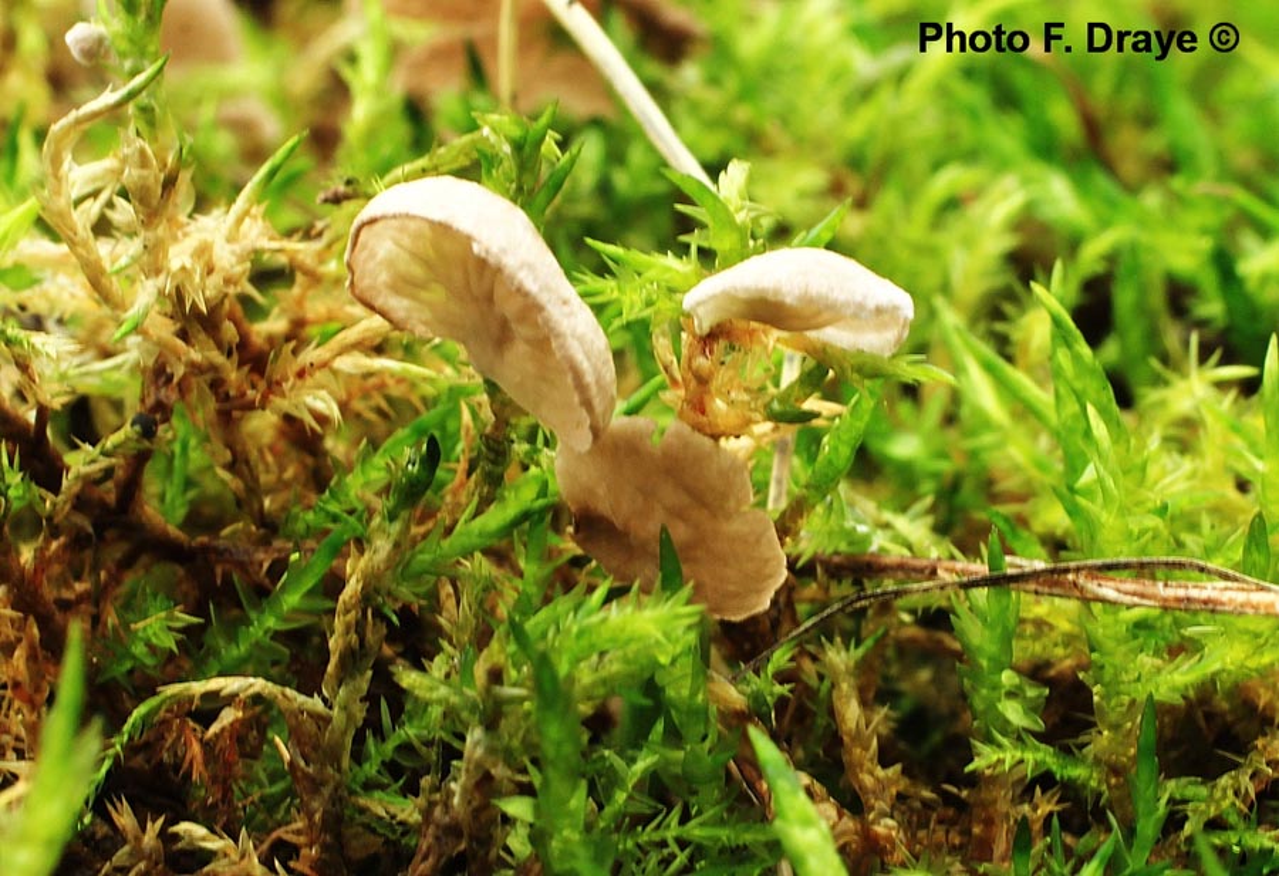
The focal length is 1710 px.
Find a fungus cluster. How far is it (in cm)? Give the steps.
Position in the image: (576, 377)
Opposite edges: (358, 215), (785, 556)
Span in pixels = √((785 − 358)² + (556 − 215)²) = 546 px
Real span ≈ 1.8 cm
Distance = focal length × real span / span in pixels = 1710 × 1.8 / 546 = 5.6 cm
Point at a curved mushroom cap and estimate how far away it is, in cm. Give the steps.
Position in the image: (486, 296)
Opposite edges: (375, 196), (611, 410)
Span in pixels = √((611 − 375)² + (410 − 196)²) = 319 px
Real span ≈ 1.0 cm
Distance = focal length × real span / span in pixels = 1710 × 1.0 / 319 = 5.4 cm
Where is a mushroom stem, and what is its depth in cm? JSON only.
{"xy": [783, 442], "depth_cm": 6.6}
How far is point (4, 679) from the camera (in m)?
0.061
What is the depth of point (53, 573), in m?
0.065
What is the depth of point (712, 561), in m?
0.059
